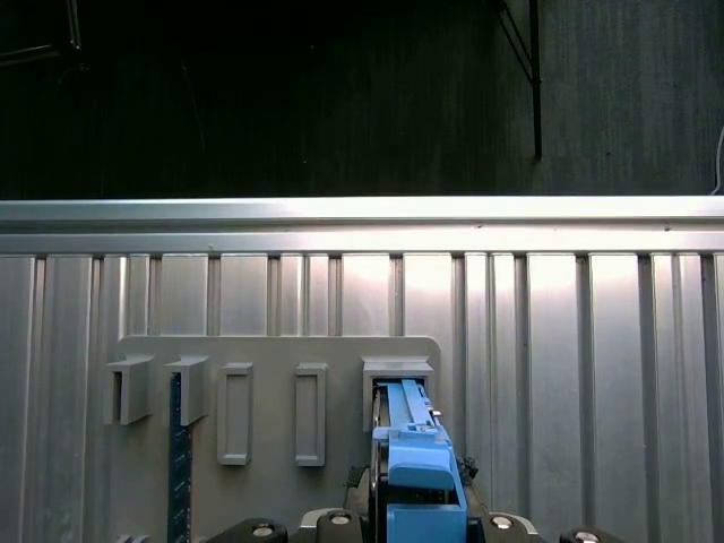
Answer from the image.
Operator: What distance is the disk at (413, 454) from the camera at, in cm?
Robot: Roughly 12.8 cm from the viewpoint.
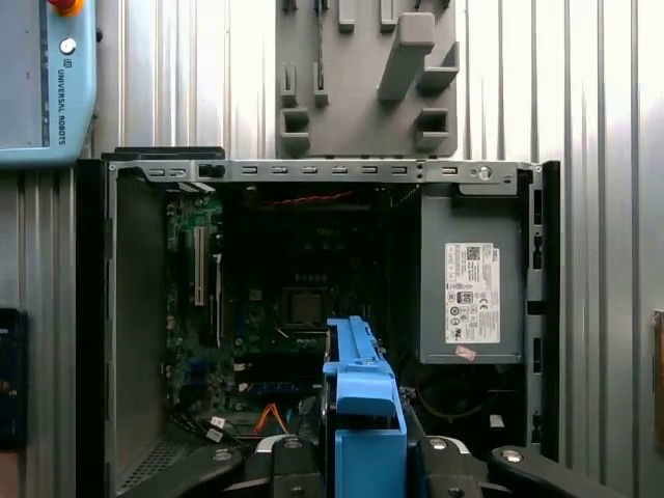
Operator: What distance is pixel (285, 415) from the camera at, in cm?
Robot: Roughly 42.8 cm from the viewpoint.
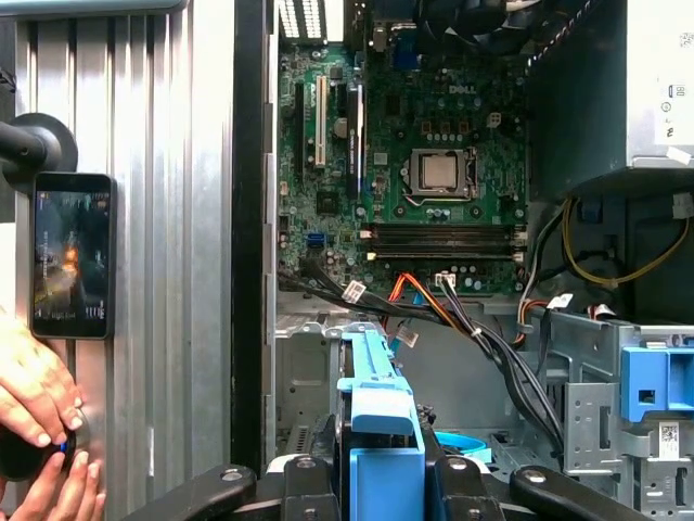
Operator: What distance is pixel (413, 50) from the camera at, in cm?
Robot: Roughly 38.5 cm from the viewpoint.
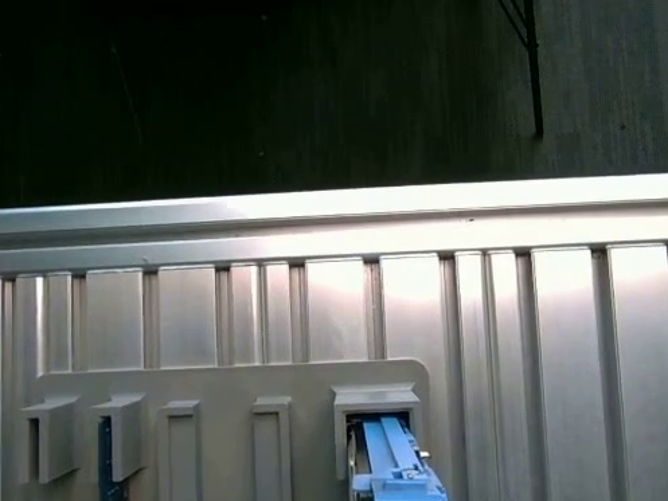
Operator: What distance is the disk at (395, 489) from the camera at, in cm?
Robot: Roughly 13.6 cm from the viewpoint.
